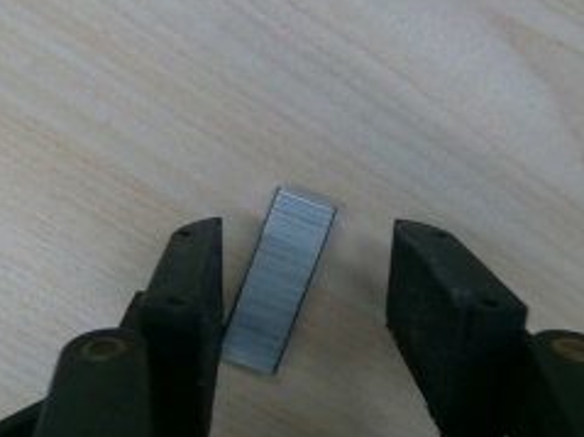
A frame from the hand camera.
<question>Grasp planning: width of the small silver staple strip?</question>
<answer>0.5 in</answer>
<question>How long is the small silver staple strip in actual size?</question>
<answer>1.5 in</answer>
